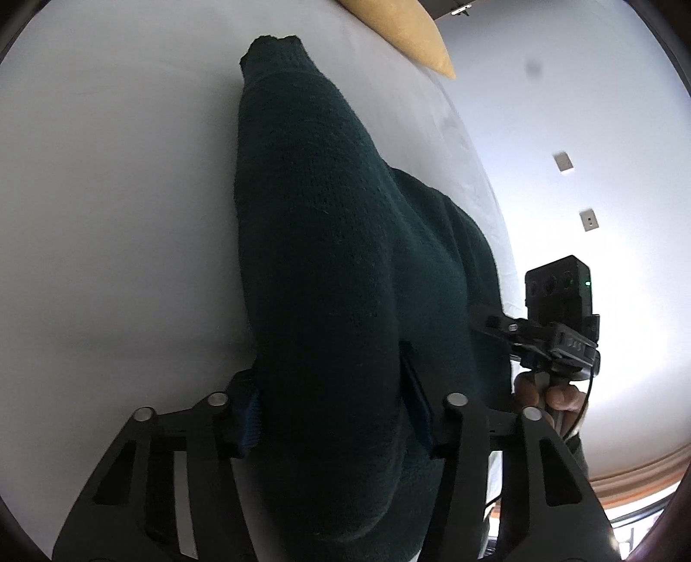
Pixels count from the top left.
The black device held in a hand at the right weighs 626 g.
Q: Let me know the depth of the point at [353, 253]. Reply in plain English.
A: Estimated at 3.6 inches.
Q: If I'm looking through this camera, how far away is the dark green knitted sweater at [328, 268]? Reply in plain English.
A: The depth is 3.5 inches.
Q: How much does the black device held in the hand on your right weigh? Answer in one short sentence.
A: It weighs 626 g.
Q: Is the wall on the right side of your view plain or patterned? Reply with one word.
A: Plain
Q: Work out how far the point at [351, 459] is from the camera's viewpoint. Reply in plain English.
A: Estimated at 3.2 inches.
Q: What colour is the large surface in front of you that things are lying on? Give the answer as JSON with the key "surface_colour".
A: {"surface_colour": "white"}
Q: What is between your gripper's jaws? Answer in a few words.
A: Dark green fabric
